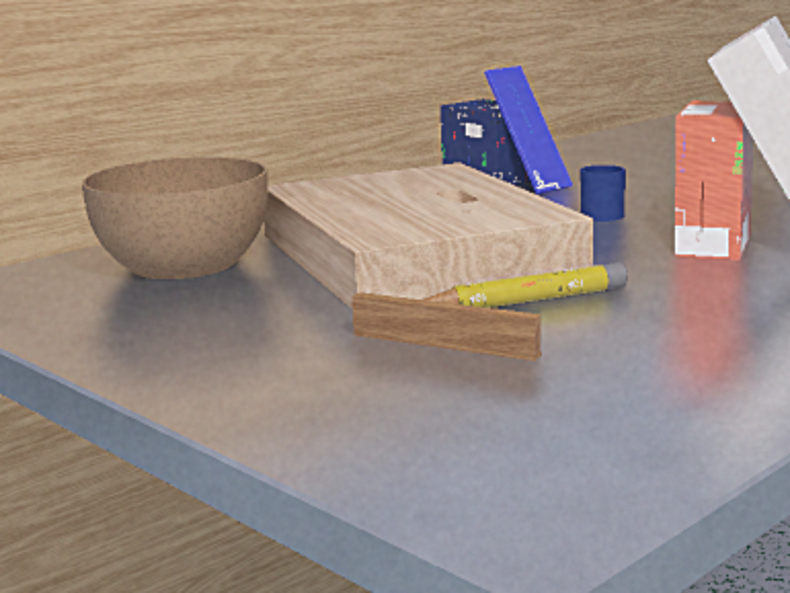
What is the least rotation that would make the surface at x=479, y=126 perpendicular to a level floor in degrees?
around 0°
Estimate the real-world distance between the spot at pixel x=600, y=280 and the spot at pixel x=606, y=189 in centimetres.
around 18.7 cm
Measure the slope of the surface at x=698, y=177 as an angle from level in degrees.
around 90°
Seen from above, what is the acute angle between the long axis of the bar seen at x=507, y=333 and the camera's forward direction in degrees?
around 59°
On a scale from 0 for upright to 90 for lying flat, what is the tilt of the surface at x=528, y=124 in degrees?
around 33°
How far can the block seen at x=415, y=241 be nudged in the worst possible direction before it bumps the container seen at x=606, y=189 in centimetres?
around 7.0 cm
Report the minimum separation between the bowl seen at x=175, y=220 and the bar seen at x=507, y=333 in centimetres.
around 14.5 cm
